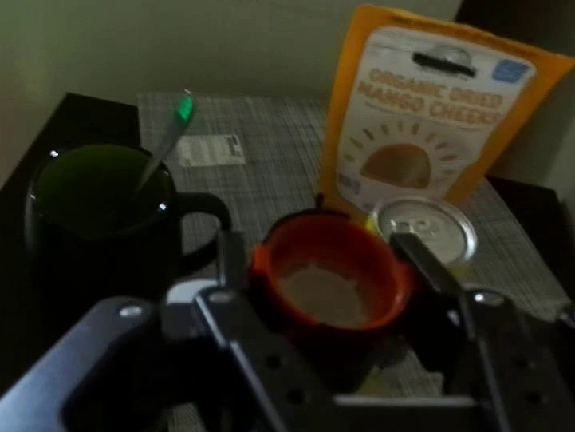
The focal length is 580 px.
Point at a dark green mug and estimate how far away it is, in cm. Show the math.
Location: (93, 249)
Endpoints: (27, 248), (211, 195)
Apparent span = sqrt((211 - 27)**2 + (248 - 195)**2) = 191 px
Physical span ~ 12.1 cm
Distance from the camera = focal length * physical span / apparent span = 580 * 12.1 / 191 = 36.7 cm
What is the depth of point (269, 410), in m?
0.084
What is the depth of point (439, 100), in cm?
42.1
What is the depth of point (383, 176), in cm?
47.2
